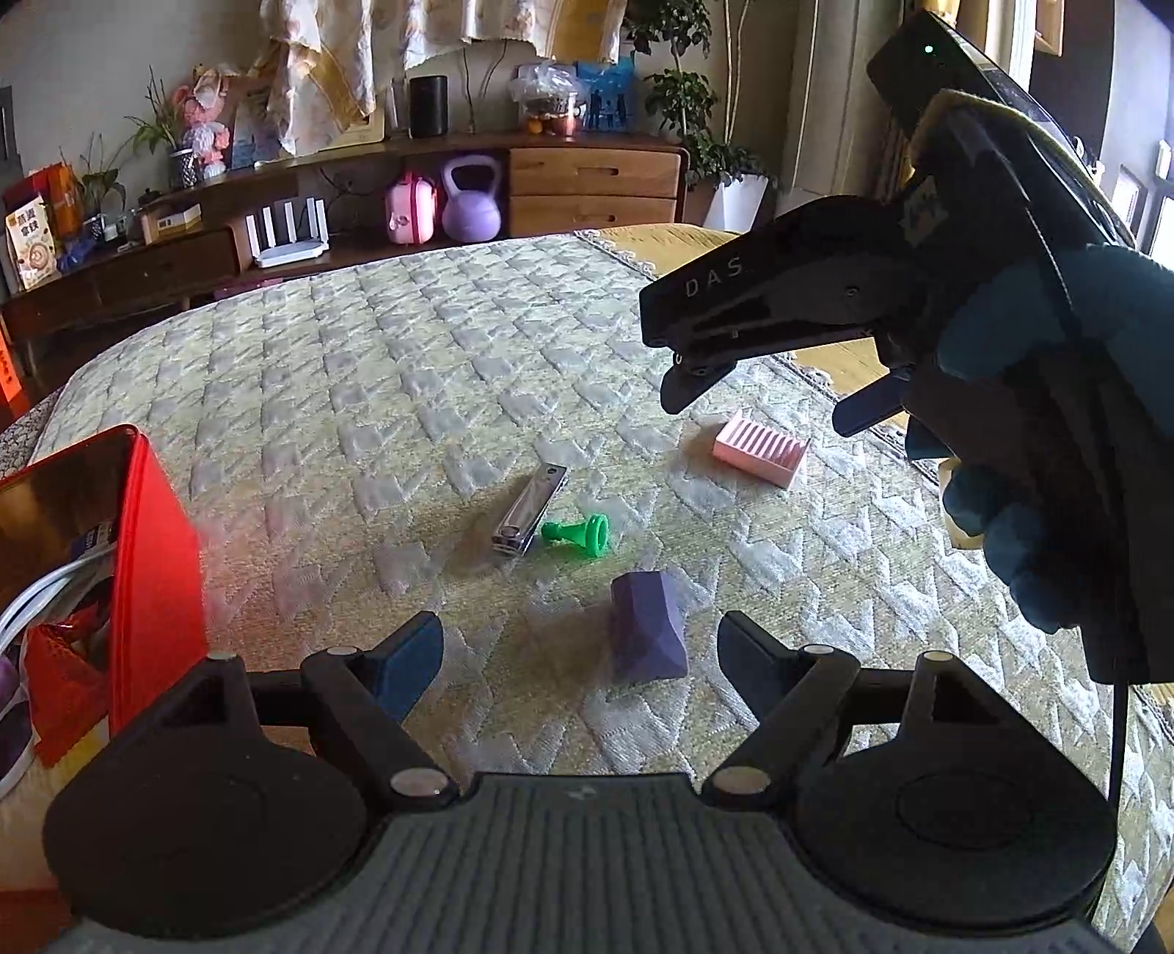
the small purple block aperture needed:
24mm
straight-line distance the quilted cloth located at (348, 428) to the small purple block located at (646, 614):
184mm
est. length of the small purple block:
37mm
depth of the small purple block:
172mm
